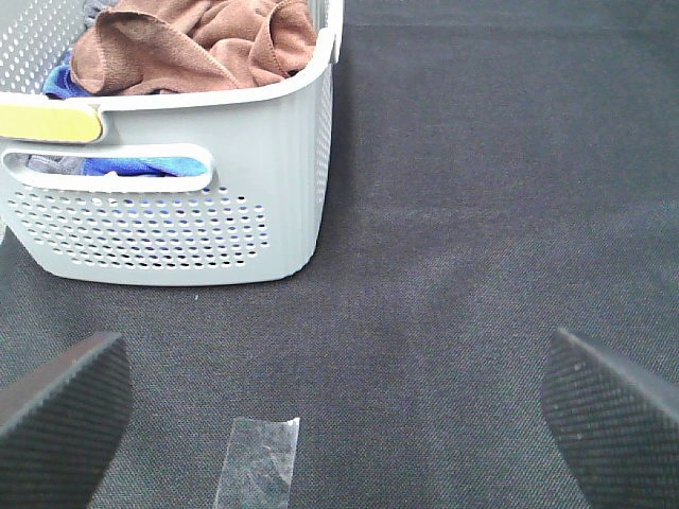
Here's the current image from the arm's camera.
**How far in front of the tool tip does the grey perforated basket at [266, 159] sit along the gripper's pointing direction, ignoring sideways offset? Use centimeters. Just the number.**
21.0

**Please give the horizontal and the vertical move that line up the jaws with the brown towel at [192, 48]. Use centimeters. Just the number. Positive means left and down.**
11.1, -6.0

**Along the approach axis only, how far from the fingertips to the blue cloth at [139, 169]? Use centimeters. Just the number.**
25.1

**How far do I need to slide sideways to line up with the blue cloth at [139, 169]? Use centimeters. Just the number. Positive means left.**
13.1

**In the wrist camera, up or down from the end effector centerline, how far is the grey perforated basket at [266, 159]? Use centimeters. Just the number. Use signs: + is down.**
-0.1

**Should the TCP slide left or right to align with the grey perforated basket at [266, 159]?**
left

